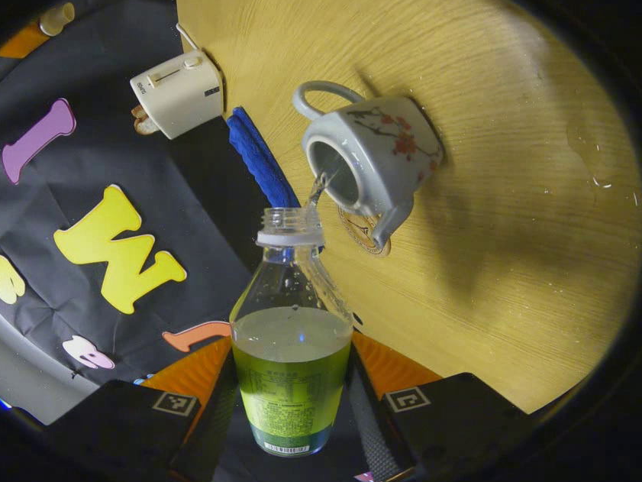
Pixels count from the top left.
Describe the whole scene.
A gripper holds a clear plastic bottle with a green label while water runs towards its mouth from a tipped pale teapot decorated with red flowers. Behind them is a pale wooden surface with a small white toaster and a blue cloth. To the left, colourful letter shapes lie on a black covering.
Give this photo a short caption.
Pouring water from a teapot into a bottle
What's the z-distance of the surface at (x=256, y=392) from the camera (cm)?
9.5 cm
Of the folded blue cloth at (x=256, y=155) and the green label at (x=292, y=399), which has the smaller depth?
The green label
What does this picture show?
It shows a plastic bottle held in a gripper as water is poured from a floral teapot, with a wooden table and a black covering with colourful letters behind.
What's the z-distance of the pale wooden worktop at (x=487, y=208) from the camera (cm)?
11.3 cm
